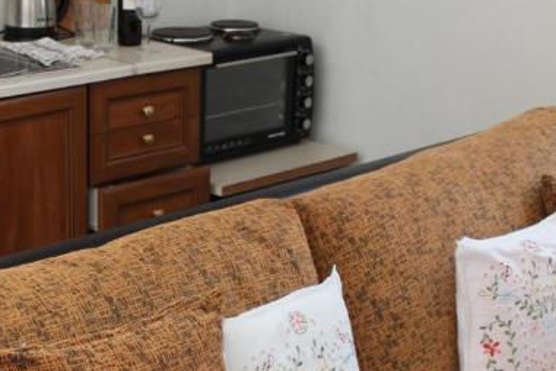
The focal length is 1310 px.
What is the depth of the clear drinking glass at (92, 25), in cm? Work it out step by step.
Edges: (94, 2), (94, 49)
Actual size ≈ 14.5 cm
Apparent size = 49 − 2 = 47 px
Distance = focal length × actual size ÷ apparent size = 1310 × 14.5 ÷ 47 = 404.1 cm
